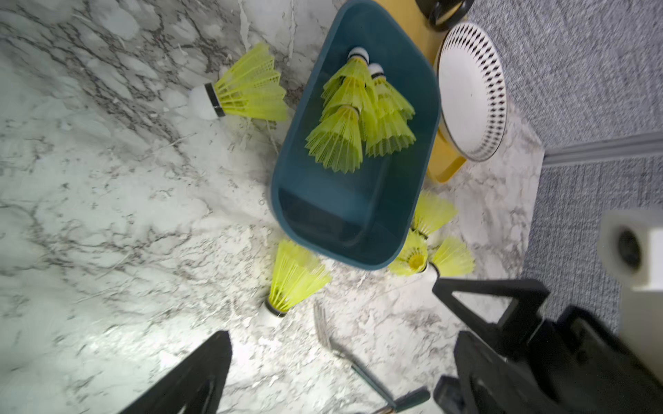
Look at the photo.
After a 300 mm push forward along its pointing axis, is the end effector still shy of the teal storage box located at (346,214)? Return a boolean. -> false
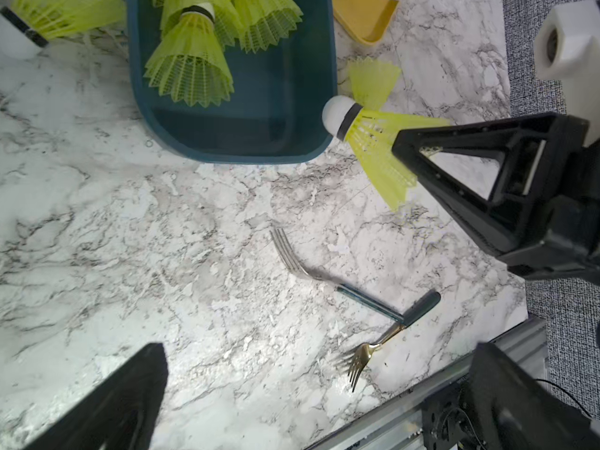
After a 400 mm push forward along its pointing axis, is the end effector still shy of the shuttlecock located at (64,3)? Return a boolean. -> false
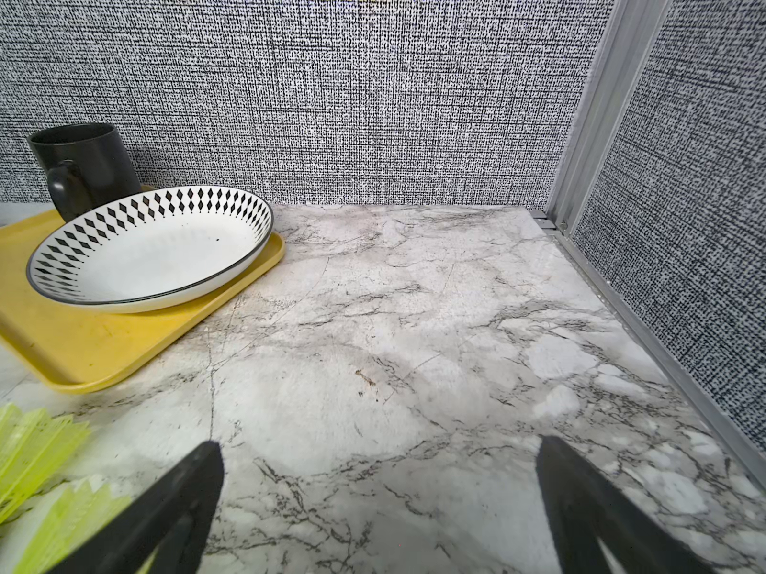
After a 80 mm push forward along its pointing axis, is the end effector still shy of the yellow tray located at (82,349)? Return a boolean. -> true
